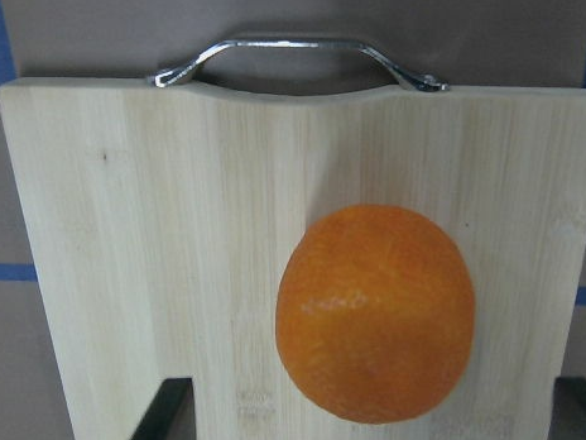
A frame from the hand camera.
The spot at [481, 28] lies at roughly 21.5 centimetres from the camera.
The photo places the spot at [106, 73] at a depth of 24.4 centimetres.
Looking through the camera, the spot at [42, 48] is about 24.3 centimetres away.
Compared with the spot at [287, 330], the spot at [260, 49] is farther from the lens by 3.3 centimetres.
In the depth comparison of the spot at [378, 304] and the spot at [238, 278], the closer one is the spot at [378, 304].
